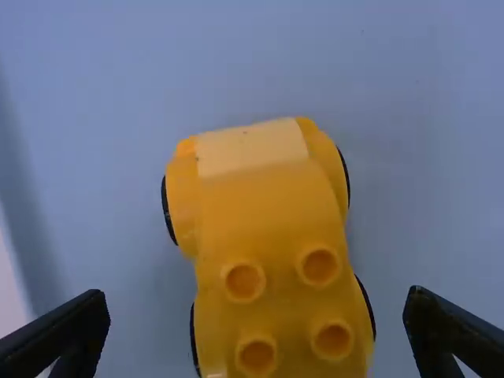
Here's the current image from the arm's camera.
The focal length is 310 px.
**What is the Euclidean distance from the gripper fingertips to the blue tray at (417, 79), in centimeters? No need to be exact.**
Close to 12 centimeters.

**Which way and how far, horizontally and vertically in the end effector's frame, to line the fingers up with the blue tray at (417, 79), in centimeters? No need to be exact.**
The gripper should go 7 centimeters right and 6 centimeters up.

